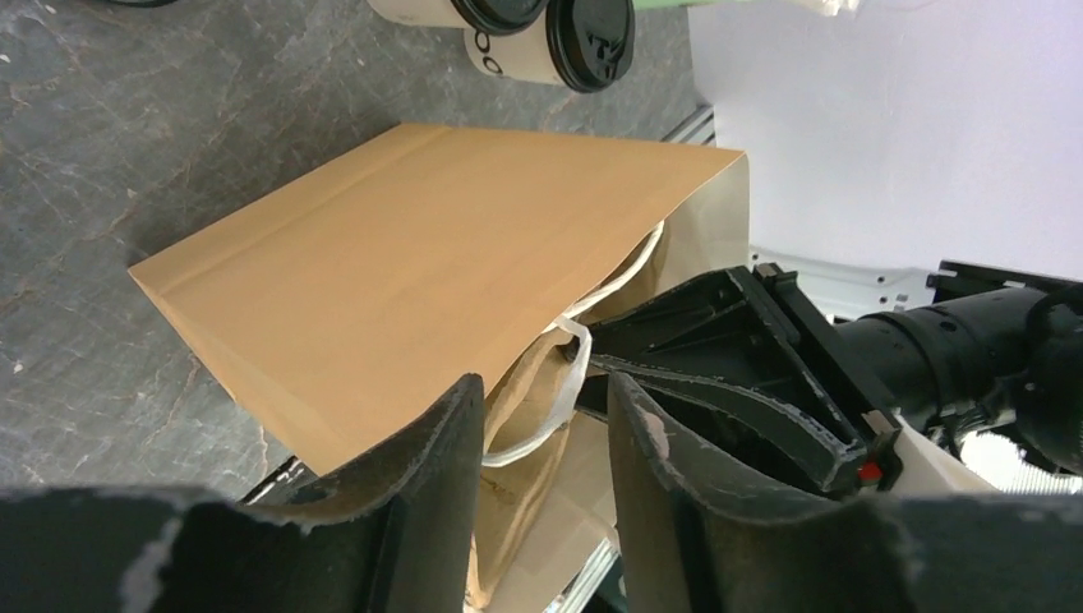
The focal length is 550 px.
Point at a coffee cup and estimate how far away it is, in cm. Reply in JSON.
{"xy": [574, 50], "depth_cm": 37.9}
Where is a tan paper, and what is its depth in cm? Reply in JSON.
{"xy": [381, 281], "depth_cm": 23.3}
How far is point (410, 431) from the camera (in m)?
0.099
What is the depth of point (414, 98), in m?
0.427
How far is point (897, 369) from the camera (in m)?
0.214
